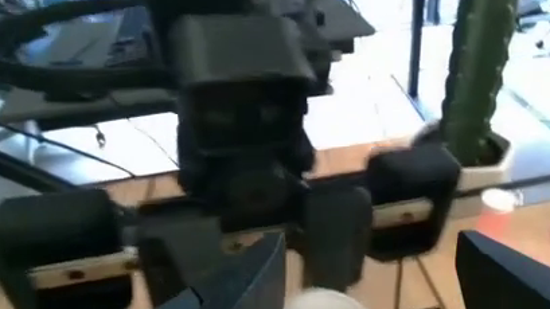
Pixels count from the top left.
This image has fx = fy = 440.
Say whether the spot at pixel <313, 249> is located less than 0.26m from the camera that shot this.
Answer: Yes
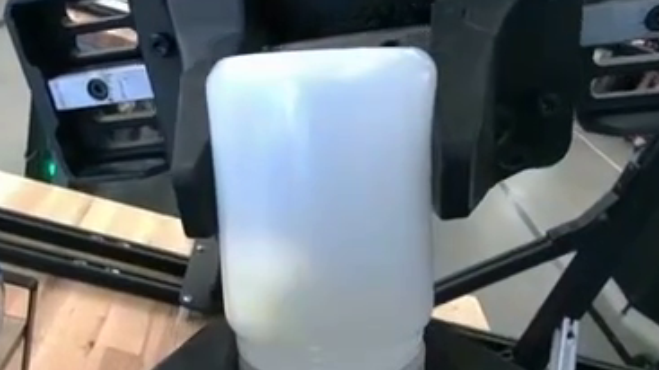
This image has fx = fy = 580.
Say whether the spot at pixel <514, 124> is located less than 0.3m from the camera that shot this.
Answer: Yes
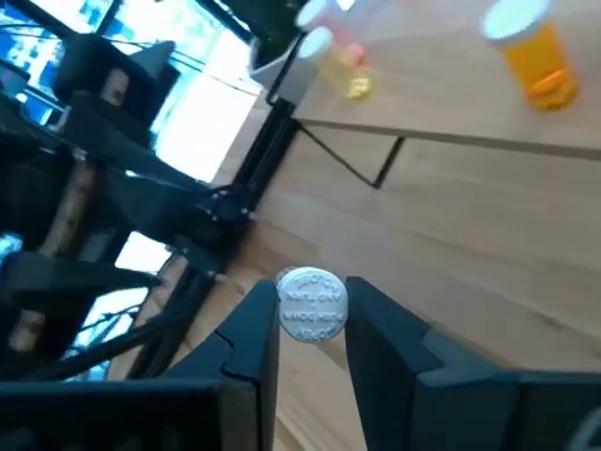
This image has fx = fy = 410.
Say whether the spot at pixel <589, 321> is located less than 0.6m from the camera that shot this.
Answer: Yes
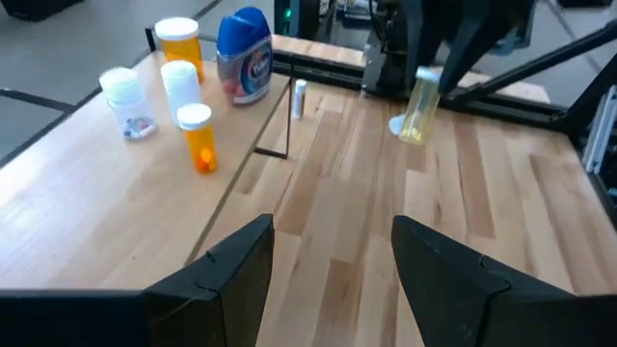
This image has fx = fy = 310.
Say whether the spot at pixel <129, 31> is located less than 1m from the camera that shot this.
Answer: No
